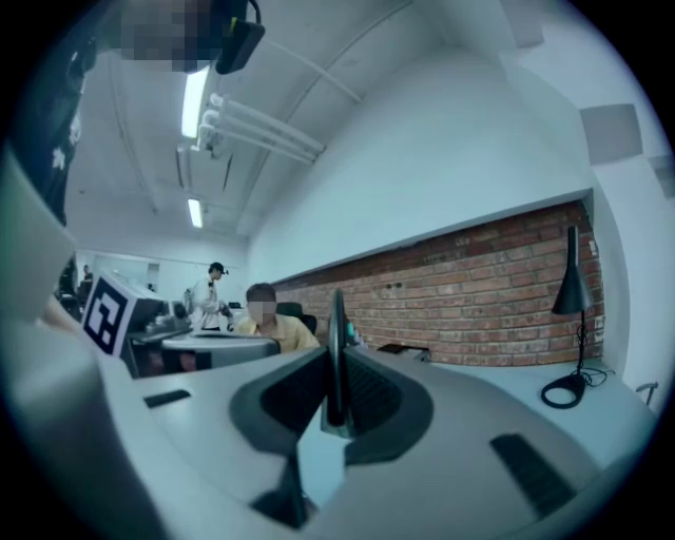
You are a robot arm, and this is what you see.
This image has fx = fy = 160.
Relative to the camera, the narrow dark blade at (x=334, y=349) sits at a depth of 106 millimeters.
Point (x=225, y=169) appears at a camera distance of 1662 millimeters.
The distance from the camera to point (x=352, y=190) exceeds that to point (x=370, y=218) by 153 millimeters.
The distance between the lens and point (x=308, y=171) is 1745 millimeters.
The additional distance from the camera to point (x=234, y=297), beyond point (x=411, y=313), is 3048 millimeters.
